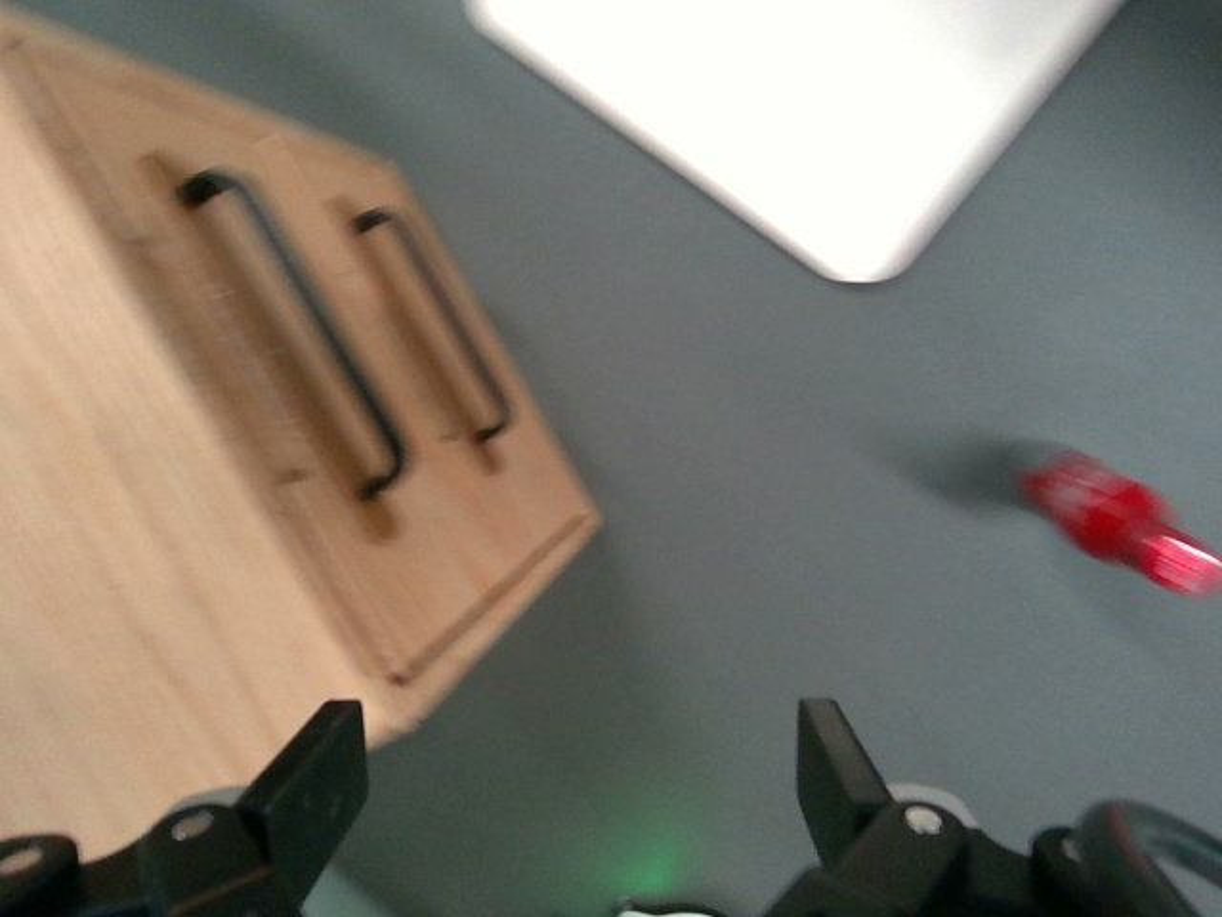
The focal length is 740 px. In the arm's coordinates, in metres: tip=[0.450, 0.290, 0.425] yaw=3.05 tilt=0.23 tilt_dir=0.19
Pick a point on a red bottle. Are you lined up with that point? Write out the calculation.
Red bottle: pixel (1110, 514)
Where the gripper would land: (732, 420)
Offset right in the picture ≈ 0.232 m
Offset up in the picture ≈ -0.041 m
Picture right, in the arm's axes = (cos(yaw), sin(yaw)) = (cos(3.05), sin(3.05)) = (-0.996, 0.091)
Picture up, in the arm's axes = (-sin(yaw), cos(yaw)) = (-0.091, -0.996)
Move = offset right × picture right + offset up × picture up = 0.232 × (-0.996, 0.091) + (-0.041) × (-0.091, -0.996) = (-0.227, 0.062) m
New position = tip + move = (0.450, 0.290) + (-0.227, 0.062) = (0.223, 0.352) m
Length of the move = √((-0.227)² + 0.062²) = 0.235 m
Lined up (within 0.02 m)? 0.235 ≥ 0.02, so no
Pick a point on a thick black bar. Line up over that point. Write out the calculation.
Thick black bar: pixel (210, 182)
Where the gripper would land: (732, 420)
Offset right in the picture ≈ -0.214 m
Offset up in the picture ≈ 0.147 m
Picture right, in the arm's axes = (cos(yaw), sin(yaw)) = (cos(3.05), sin(3.05)) = (-0.996, 0.091)
Picture up, in the arm's axes = (-sin(yaw), cos(yaw)) = (-0.091, -0.996)
Move = offset right × picture right + offset up × picture up = -0.214 × (-0.996, 0.091) + 0.147 × (-0.091, -0.996) = (0.200, -0.166) m
New position = tip + move = (0.450, 0.290) + (0.200, -0.166) = (0.650, 0.124) m
Length of the move = √(0.200² + (-0.166)²) = 0.260 m
Lined up to begin with (within 0.02 m)? 0.260 ≥ 0.02, so no
